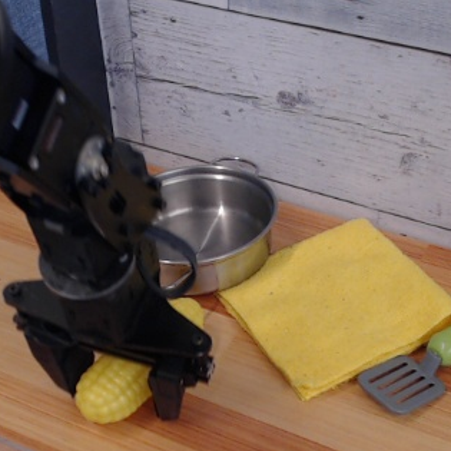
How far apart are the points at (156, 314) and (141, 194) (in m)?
0.077
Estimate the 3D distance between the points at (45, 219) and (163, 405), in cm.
12.9
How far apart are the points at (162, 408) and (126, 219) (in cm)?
12.5
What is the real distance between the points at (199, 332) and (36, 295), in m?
0.080
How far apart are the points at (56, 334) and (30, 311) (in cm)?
2.0
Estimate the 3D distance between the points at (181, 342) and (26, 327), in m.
0.079
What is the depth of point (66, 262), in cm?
34.6
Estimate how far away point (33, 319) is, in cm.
41.2
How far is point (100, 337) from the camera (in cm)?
39.0
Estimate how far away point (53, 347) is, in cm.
41.6
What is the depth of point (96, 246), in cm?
33.4
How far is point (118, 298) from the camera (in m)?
0.368
